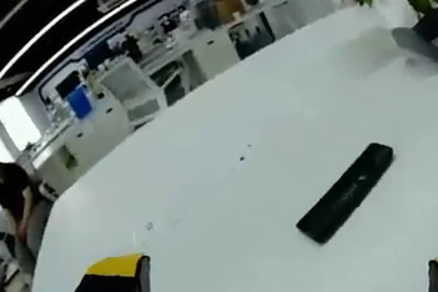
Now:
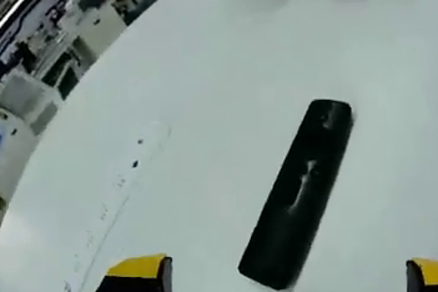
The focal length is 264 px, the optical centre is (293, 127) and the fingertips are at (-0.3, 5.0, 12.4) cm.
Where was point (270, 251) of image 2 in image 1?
[319, 220]
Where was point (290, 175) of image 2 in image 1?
[346, 181]
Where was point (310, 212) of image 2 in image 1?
[348, 207]
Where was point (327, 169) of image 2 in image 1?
[368, 185]
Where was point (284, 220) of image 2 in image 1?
[333, 205]
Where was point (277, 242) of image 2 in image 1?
[324, 217]
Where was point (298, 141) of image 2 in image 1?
[356, 164]
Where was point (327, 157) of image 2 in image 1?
[370, 178]
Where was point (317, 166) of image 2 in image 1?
[364, 181]
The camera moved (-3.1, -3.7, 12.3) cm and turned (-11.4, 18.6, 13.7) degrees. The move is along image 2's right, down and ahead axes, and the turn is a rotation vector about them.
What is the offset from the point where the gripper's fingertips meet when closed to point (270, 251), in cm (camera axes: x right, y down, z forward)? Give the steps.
Same point in image 1: (319, 220)
Lens distortion: large, but it mostly cancels out here
Without the rotation = (319, 220) rotated by (11.4, -18.6, -13.7) degrees = (248, 167)
Disparity in y = 167 - 251 = -84 px
Pixels from centre = 167 - 127 = 40 px
Depth = (focal length * move down - pixels from centre * move ahead) / disparity = (264 * (-3.7) - 40 * 12.3) / (-84) = (-976.8 - 492) / (-84) = -1468.8 / (-84) = 17.5 cm
Right of the camera: about -1.6 cm
Down from the camera: about 8.9 cm
From the fingertips = (right, down, depth) - fingertips = (-1.6, 8.9, 17.5) - (-0.3, 5.0, 12.4) = (-1.3, 3.9, 5.1) cm
Between the fingers? no
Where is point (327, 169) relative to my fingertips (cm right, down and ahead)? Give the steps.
Same point in image 1: (368, 185)
Lens distortion: small
Without the rotation = (368, 185) rotated by (11.4, -18.6, -13.7) degrees = (285, 122)
Disparity in y = 122 - 169 = -47 px
Pixels from centre = 122 - 127 = -5 px
Depth = (focal length * move down - pixels from centre * move ahead) / disparity = (264 * (-3.7) - (-5) * 12.3) / (-47) = (-976.8 - (-61.5)) / (-47) = -915.3 / (-47) = 19.5 cm
Right of the camera = (x - centre x) * depth / focal length = (327 - 293) * 19.5 / 264 = 2.5 cm
Down from the camera = (y - centre y) * depth / focal length = (169 - 127) * 19.5 / 264 = 3.1 cm
From the fingertips = (right, down, depth) - fingertips = (2.5, 3.1, 19.5) - (-0.3, 5.0, 12.4) = (2.8, -1.9, 7.1) cm
Between the fingers? no
